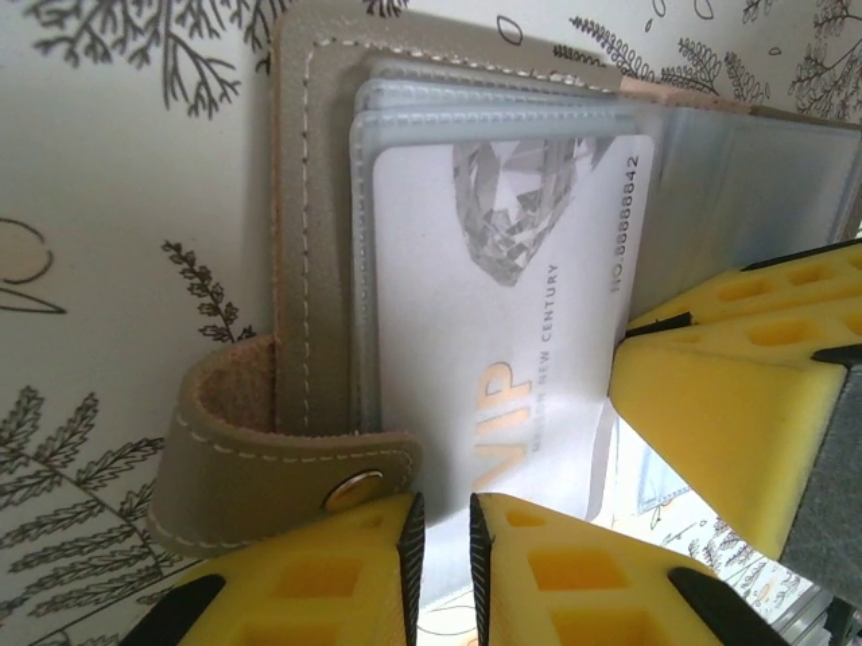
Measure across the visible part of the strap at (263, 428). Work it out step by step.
True size ≈ 2.7 cm
Endpoints: (234, 344), (297, 525)
Size in the image = sqrt((297 - 234)^2 + (525 - 344)^2) = 192 px
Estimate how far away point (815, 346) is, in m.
0.079
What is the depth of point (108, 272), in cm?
6.1
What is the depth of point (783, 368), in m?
0.076
